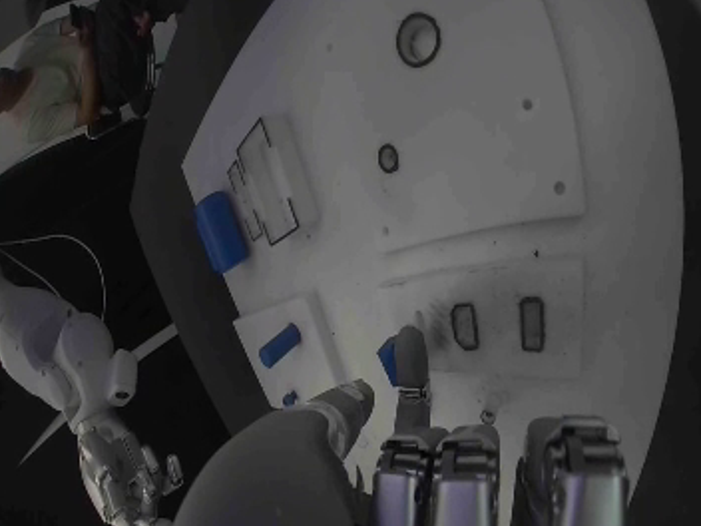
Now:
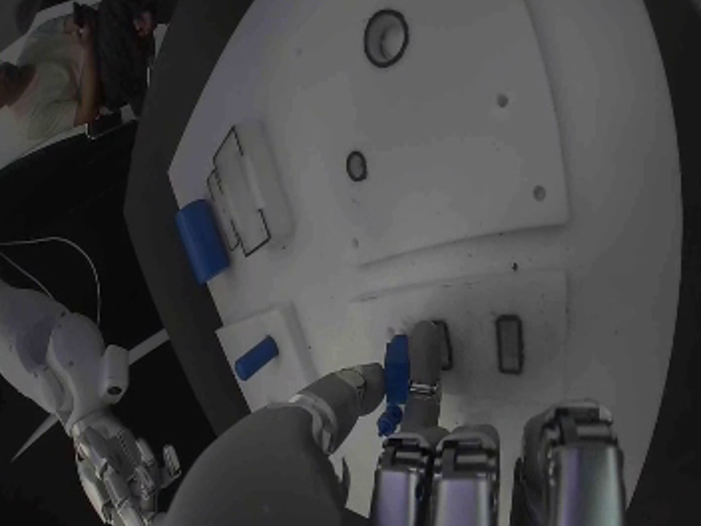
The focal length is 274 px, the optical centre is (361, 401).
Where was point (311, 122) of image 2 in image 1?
[341, 115]
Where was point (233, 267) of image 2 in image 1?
[253, 258]
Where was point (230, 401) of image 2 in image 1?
[244, 397]
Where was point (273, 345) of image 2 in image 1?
[296, 333]
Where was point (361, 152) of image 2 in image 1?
[393, 145]
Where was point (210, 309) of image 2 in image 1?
[225, 301]
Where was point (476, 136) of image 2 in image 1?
[503, 135]
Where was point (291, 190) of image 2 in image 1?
[318, 180]
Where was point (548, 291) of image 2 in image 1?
[567, 276]
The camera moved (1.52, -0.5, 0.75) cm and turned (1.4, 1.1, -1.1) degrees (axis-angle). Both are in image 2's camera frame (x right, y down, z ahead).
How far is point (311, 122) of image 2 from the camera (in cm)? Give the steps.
Match in image 1: (341, 115)
Lens distortion: too large to triangulate
Depth by eye: about 11.5 cm
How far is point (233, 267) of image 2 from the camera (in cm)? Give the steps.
Match in image 1: (253, 258)
Lens distortion: too large to triangulate
Depth by eye: about 23.6 cm
